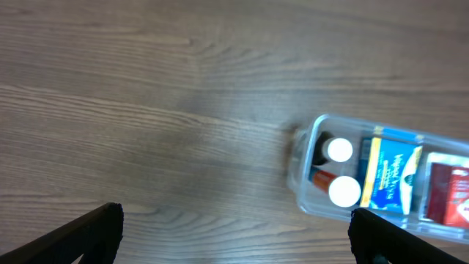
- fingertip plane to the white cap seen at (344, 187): 14cm
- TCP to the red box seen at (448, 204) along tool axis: 18cm
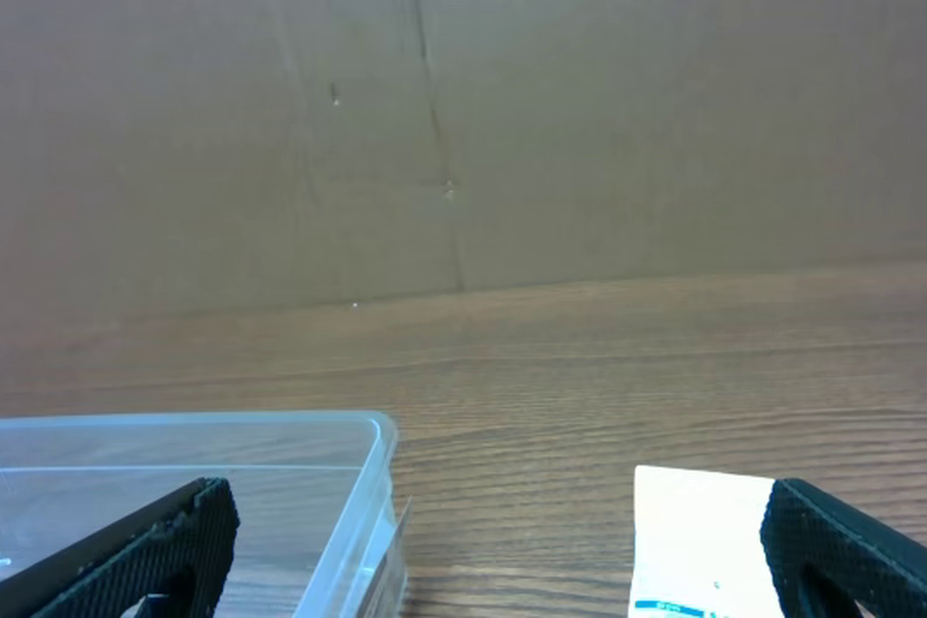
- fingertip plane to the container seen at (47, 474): 18cm
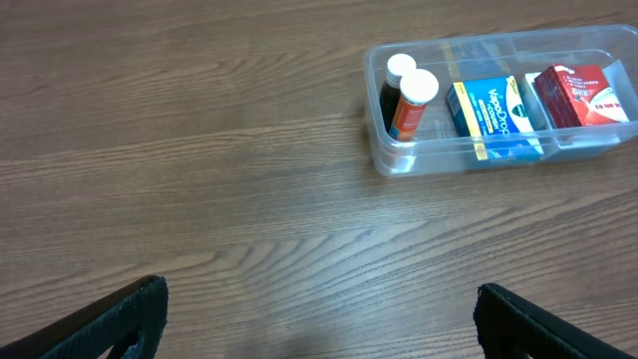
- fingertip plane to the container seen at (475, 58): 34cm
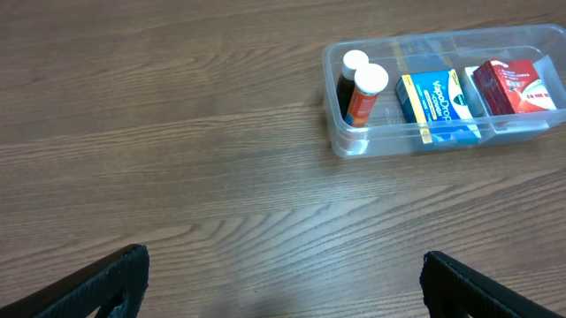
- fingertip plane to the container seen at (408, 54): 34cm
